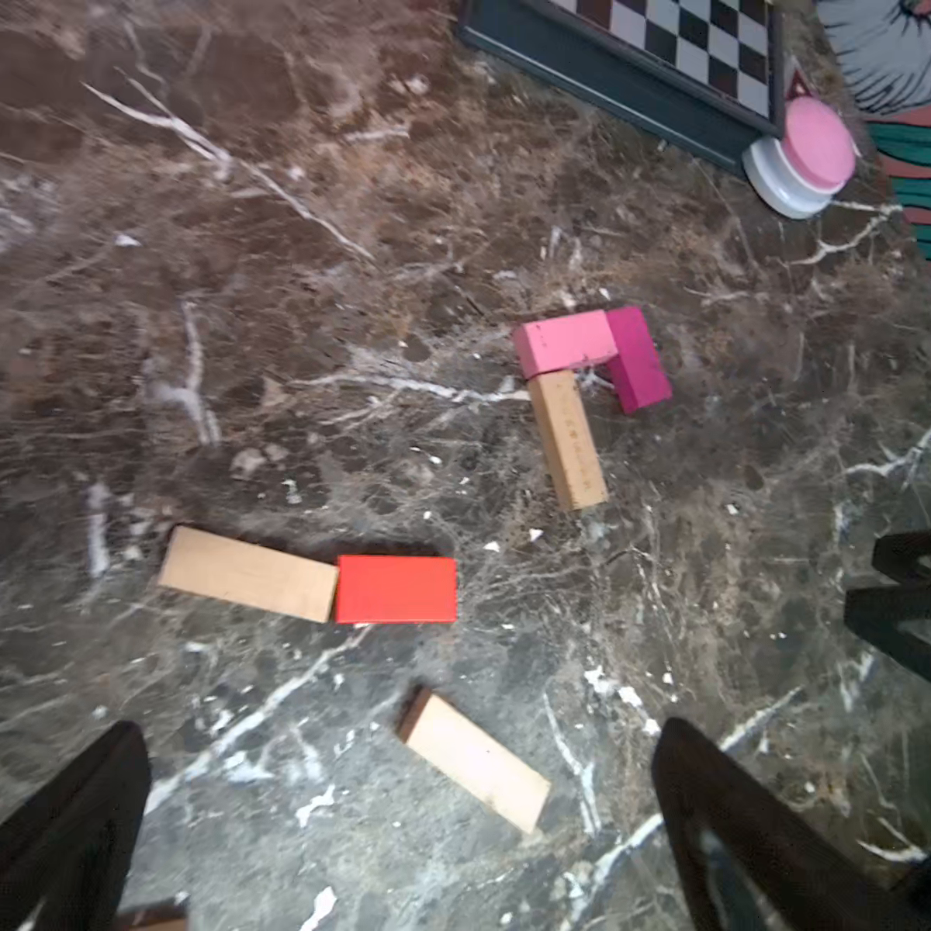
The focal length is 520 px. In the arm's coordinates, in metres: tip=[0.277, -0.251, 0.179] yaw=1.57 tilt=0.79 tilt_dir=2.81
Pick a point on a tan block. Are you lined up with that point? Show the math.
Tan block: pixel (214, 567)
Going straight down, the gripper lands at: (287, 660)
Gap right in the picture ≈ -0.036 m
Gap up in the picture ≈ 0.039 m
Picture right, in the arm's axes = (cos(yaw), sin(yaw)) = (cos(1.57), sin(1.57)) = (0.001, 1.000)
Picture up, in the arm's axes = (-sin(yaw), cos(yaw)) = (-1.000, 0.001)
Move = gap right * picture right + gap up * picture up = -0.036 * (0.001, 1.000) + 0.039 * (-1.000, 0.001) = (-0.039, -0.036) m
Goal = tip + move = (0.277, -0.251) + (-0.039, -0.036) = (0.238, -0.287) m
Distance to move = sqrt((-0.039)^2 + (-0.036)^2) = 0.053 m
Lined up (within 0.02 m)? 0.053 >= 0.02, so no
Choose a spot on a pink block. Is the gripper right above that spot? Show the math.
Pink block: pixel (571, 340)
Going straight down, the gripper lands at: (287, 660)
Gap right in the picture ≈ 0.158 m
Gap up in the picture ≈ 0.168 m
Picture right, in the arm's axes = (cos(yaw), sin(yaw)) = (cos(1.57), sin(1.57)) = (0.001, 1.000)
Picture up, in the arm's axes = (-sin(yaw), cos(yaw)) = (-1.000, 0.001)
Move = gap right * picture right + gap up * picture up = 0.158 * (0.001, 1.000) + 0.168 * (-1.000, 0.001) = (-0.168, 0.158) m
Goal = tip + move = (0.277, -0.251) + (-0.168, 0.158) = (0.109, -0.093) m
Distance to move = sqrt((-0.168)^2 + 0.158^2) = 0.231 m
Lined up (within 0.02 m)? 0.231 >= 0.02, so no
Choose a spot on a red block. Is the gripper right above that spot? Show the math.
Red block: pixel (389, 590)
Going straight down, the gripper lands at: (287, 660)
Gap right in the picture ≈ 0.045 m
Gap up in the picture ≈ 0.031 m
Picture right, in the arm's axes = (cos(yaw), sin(yaw)) = (cos(1.57), sin(1.57)) = (0.001, 1.000)
Picture up, in the arm's axes = (-sin(yaw), cos(yaw)) = (-1.000, 0.001)
Move = gap right * picture right + gap up * picture up = 0.045 * (0.001, 1.000) + 0.031 * (-1.000, 0.001) = (-0.031, 0.045) m
Goal = tip + move = (0.277, -0.251) + (-0.031, 0.045) = (0.246, -0.206) m
Distance to move = sqrt((-0.031)^2 + 0.045^2) = 0.055 m
Lined up (within 0.02 m)? 0.055 >= 0.02, so no
